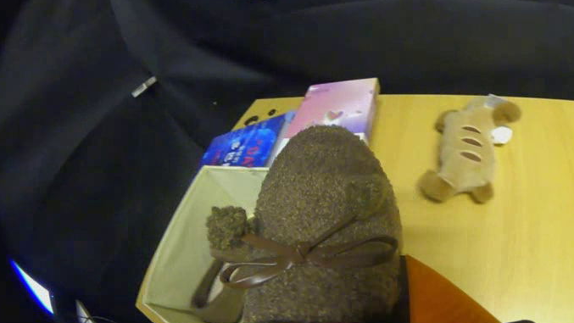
**hey which is further back, the point at [186, 151] or the open cream fabric storage box seen at [182, 240]
[1] the point at [186, 151] [2] the open cream fabric storage box seen at [182, 240]**
[1] the point at [186, 151]

**Could you work out the distance between the point at [186, 151] and the open cream fabric storage box seen at [182, 240]?
[1] 311 mm [2] 493 mm [3] 783 mm [4] 196 mm**
[3] 783 mm

**Find which of the point at [175, 224] and the point at [188, 84] lies farther from the camera.
[1] the point at [188, 84] [2] the point at [175, 224]**
[1] the point at [188, 84]

**Is the point at [558, 161] more in the foreground than the point at [421, 143]?
[1] No [2] Yes**
[2] Yes

**Using depth, how far is the point at [175, 224] from the point at [408, 66]?
[1] 2239 mm [2] 1187 mm [3] 630 mm**
[3] 630 mm

